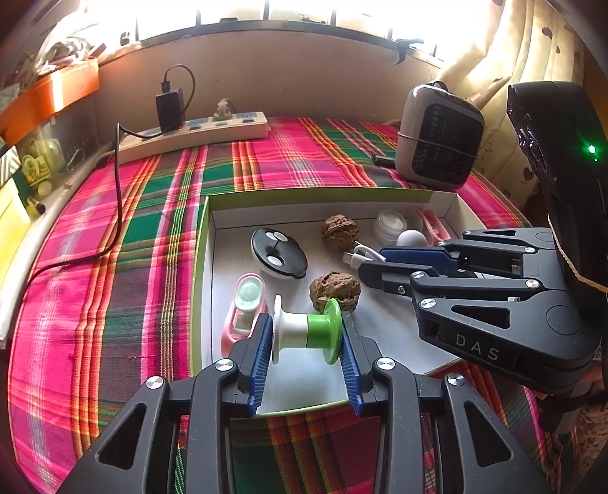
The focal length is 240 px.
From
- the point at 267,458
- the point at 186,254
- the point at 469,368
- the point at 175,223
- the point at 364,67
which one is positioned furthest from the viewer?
the point at 364,67

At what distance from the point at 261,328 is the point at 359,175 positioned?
9.21 inches

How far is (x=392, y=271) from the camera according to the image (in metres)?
0.135

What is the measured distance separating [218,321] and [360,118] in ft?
1.730

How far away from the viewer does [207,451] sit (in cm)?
3.8

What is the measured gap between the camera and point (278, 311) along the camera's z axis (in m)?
0.100

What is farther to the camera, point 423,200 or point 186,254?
point 423,200

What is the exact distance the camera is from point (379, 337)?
0.445 ft

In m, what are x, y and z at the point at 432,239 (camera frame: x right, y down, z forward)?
(0.111, -0.008, 0.185)

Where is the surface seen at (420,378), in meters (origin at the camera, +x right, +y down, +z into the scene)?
(0.043, 0.048, 0.069)

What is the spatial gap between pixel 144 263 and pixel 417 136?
0.303m

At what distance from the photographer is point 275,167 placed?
0.265 m

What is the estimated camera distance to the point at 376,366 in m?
0.074

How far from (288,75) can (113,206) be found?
40.7 cm

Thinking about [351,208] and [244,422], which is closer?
[244,422]

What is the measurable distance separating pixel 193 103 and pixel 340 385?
530 millimetres

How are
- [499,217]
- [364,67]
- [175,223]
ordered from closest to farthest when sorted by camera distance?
1. [175,223]
2. [499,217]
3. [364,67]

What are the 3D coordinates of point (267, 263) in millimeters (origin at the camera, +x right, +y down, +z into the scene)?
(-21, 9, 138)

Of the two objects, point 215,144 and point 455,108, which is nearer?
point 455,108

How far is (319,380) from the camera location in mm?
115

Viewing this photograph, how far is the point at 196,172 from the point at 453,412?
0.995 ft

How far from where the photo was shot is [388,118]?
494mm

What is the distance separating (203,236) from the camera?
0.139 meters
